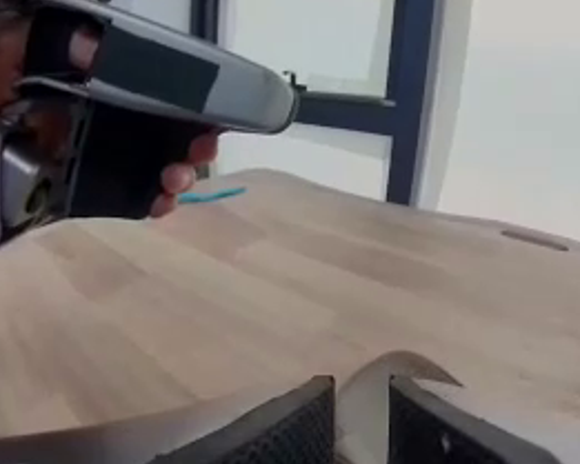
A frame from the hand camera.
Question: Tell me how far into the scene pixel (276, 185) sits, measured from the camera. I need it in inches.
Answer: Around 29.2 in.

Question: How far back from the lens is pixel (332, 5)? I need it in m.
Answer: Around 0.929 m.

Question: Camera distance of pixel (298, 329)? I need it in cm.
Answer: Around 31.7 cm.

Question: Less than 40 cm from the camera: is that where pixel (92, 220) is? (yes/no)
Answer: No.

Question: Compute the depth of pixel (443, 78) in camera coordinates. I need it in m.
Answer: Around 0.816 m.

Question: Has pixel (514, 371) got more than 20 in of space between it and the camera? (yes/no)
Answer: No.

